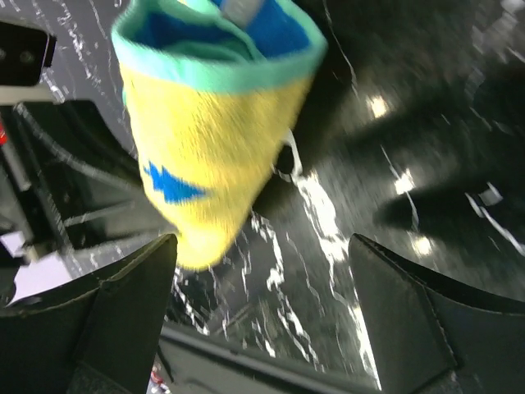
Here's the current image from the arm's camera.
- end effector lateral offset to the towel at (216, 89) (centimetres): 1.7 left
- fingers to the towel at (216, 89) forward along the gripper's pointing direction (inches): 1.3
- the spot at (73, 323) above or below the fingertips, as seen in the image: below
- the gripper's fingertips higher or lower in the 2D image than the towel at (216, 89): lower
